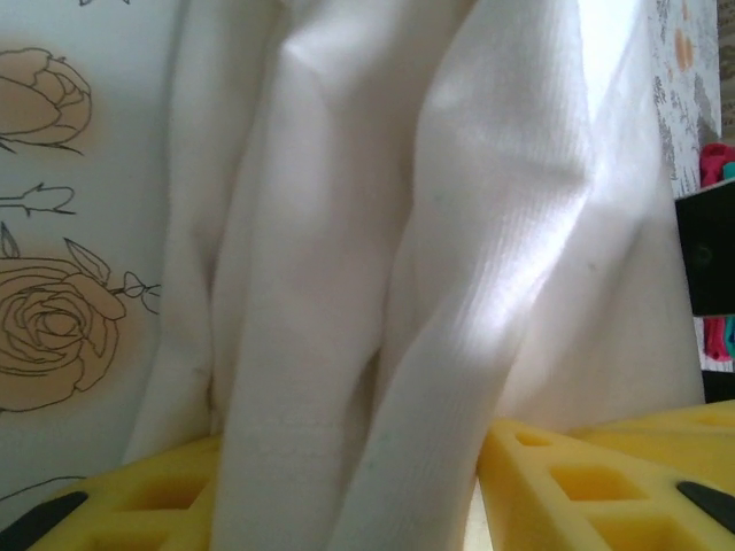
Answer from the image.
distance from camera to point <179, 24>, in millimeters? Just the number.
94

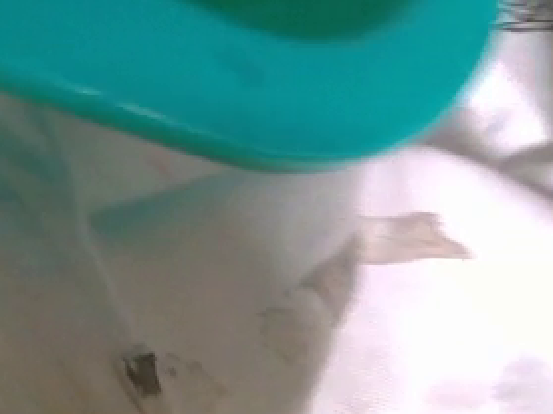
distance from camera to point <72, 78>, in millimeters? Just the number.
63

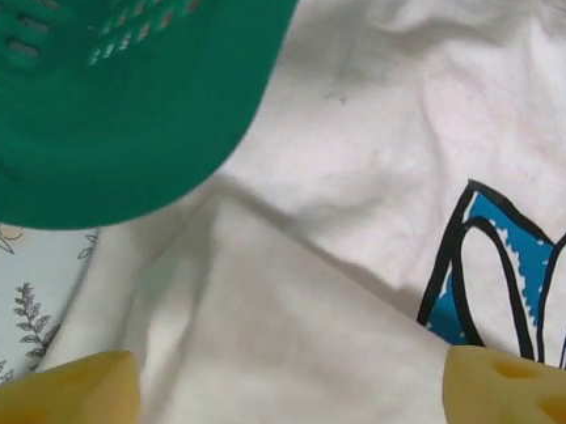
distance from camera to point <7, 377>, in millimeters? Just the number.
168

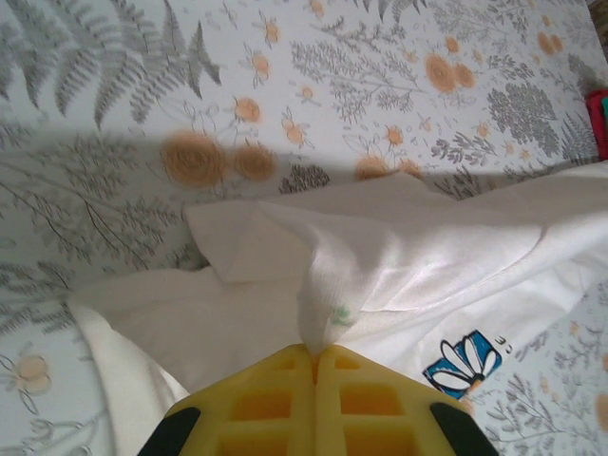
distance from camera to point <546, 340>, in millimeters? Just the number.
369

